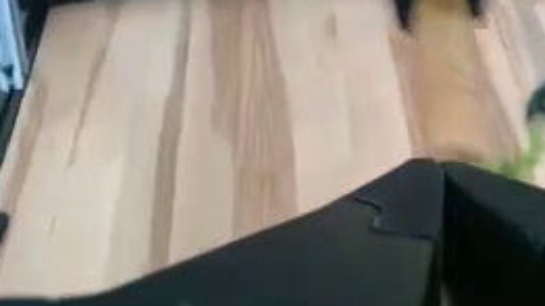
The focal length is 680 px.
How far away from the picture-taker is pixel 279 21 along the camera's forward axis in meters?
0.614

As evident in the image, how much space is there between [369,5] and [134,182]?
254mm

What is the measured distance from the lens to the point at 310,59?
57.8 cm

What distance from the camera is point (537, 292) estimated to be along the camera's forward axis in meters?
0.067

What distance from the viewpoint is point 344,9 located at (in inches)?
23.98

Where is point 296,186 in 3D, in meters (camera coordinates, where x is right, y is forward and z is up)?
(0.019, 0.502, -0.023)

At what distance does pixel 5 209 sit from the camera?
0.546 m

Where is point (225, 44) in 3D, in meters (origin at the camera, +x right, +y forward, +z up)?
(-0.040, 0.610, 0.097)

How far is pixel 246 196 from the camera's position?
0.507 m

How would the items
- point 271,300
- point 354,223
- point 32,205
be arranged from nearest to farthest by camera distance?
1. point 271,300
2. point 354,223
3. point 32,205

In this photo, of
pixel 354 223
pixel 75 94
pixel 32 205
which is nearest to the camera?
pixel 354 223

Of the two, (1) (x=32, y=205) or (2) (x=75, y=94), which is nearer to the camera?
(1) (x=32, y=205)

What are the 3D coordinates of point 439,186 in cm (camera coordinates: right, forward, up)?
(2.2, 8.8, -0.4)

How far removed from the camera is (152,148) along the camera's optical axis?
0.554 m

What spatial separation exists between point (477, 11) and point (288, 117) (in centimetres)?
35.1

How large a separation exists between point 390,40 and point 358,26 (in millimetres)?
35

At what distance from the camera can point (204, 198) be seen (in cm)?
51.3

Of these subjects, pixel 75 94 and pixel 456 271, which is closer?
pixel 456 271

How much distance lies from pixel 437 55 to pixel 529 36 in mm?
400

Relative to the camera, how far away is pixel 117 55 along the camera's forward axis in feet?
2.069

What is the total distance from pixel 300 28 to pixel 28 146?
9.61 inches

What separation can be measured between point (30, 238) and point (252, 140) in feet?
0.562
